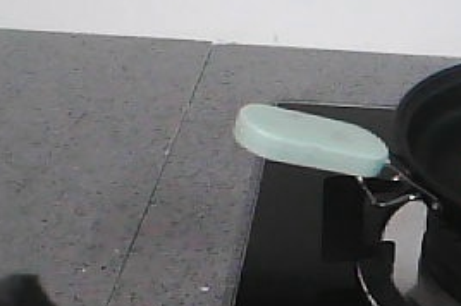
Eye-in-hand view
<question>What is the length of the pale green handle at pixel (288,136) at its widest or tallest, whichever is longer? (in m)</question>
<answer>Probably 0.063 m.</answer>
